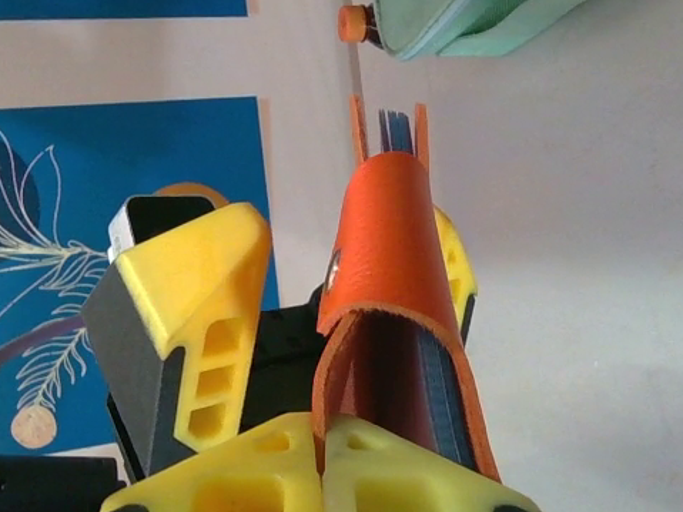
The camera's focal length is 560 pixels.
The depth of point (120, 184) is 0.66 m.
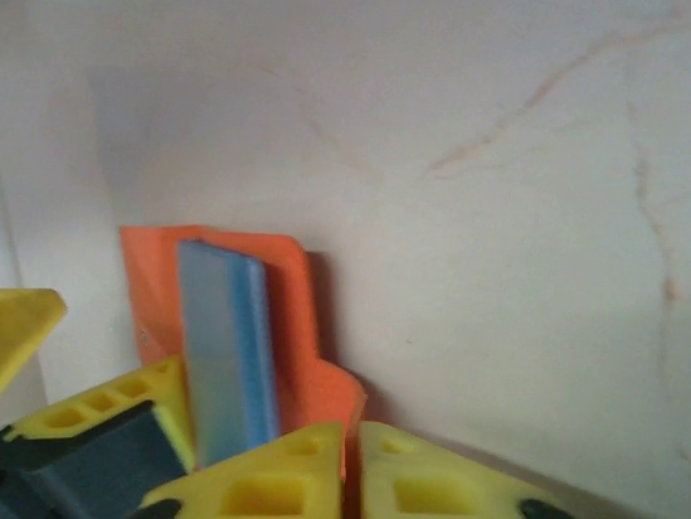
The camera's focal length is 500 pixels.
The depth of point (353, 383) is 0.12 m.
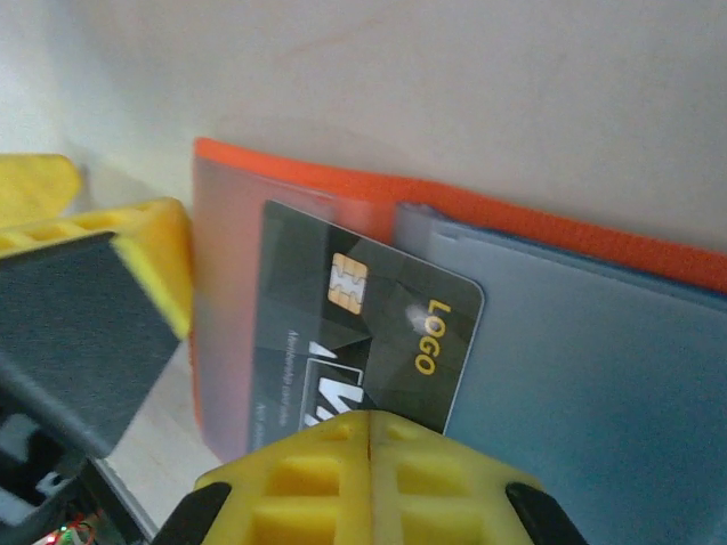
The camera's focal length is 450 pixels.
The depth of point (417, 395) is 0.09 m.
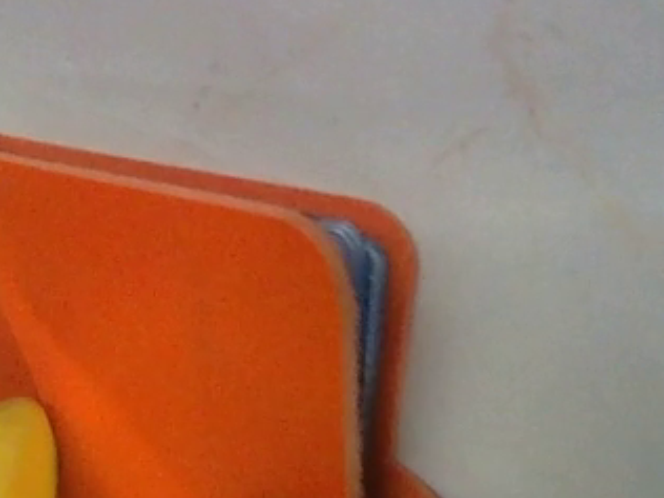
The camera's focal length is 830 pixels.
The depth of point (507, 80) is 0.09 m.
